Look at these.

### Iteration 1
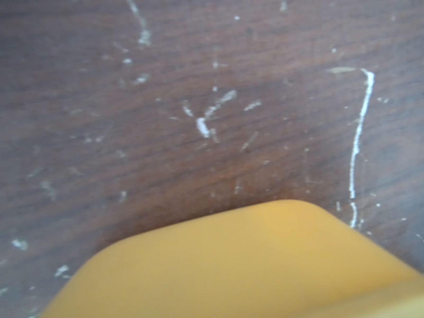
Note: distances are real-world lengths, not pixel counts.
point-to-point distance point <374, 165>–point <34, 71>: 0.168m
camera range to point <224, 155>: 0.087m
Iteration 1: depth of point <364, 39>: 0.078m

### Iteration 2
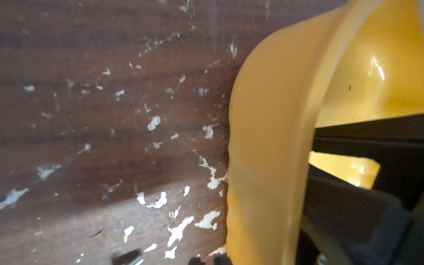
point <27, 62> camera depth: 0.082m

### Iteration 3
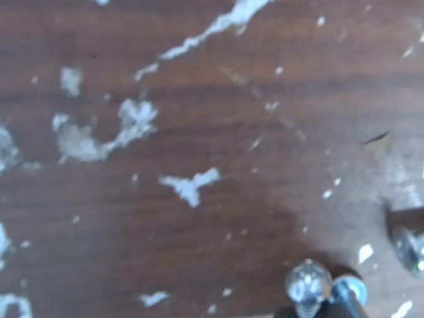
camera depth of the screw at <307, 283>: 0.098m
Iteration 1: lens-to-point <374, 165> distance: 0.096m
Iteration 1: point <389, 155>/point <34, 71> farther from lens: point <389, 155>
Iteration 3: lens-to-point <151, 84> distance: 0.087m
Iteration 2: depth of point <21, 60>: 0.081m
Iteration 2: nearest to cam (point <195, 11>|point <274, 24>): point <195, 11>
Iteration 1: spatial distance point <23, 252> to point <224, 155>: 0.100m
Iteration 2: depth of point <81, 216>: 0.102m
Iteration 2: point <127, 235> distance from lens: 0.115m
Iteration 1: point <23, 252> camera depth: 0.091m
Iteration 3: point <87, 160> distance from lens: 0.095m
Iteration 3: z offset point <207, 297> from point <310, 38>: 0.027m
